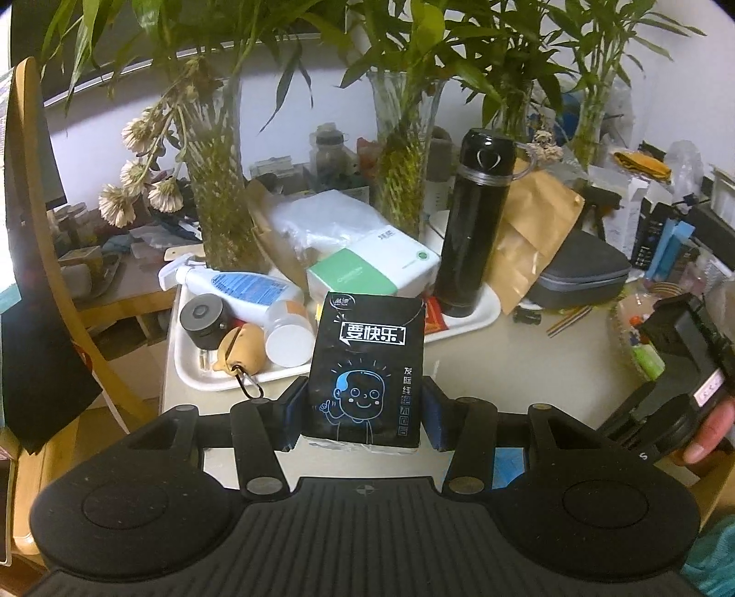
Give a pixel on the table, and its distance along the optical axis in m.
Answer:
[528, 363], 0.393 m

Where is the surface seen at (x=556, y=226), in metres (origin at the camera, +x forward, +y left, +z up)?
(0.389, -0.253, 0.104)

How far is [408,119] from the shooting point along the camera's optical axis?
389 mm

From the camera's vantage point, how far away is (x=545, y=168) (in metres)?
0.395

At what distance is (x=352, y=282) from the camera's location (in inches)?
14.25

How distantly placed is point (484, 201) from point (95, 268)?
2.635 feet

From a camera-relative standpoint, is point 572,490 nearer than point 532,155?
Yes

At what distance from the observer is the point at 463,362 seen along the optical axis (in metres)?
0.394

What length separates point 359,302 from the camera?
15.4 centimetres

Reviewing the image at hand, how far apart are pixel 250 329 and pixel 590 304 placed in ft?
1.614

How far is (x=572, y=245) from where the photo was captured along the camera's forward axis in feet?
1.518

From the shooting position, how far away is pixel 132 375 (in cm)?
70.3

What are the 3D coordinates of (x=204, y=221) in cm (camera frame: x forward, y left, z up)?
(41.5, 21.7, 11.4)

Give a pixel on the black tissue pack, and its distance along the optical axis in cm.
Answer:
(366, 368), 13.7 cm

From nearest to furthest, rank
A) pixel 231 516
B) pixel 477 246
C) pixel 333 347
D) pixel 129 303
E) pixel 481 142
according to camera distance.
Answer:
pixel 231 516 → pixel 333 347 → pixel 481 142 → pixel 477 246 → pixel 129 303

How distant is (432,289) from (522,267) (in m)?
0.132

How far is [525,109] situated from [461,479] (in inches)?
23.82

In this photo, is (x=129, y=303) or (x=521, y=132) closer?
(x=521, y=132)

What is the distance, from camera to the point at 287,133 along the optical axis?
837 mm
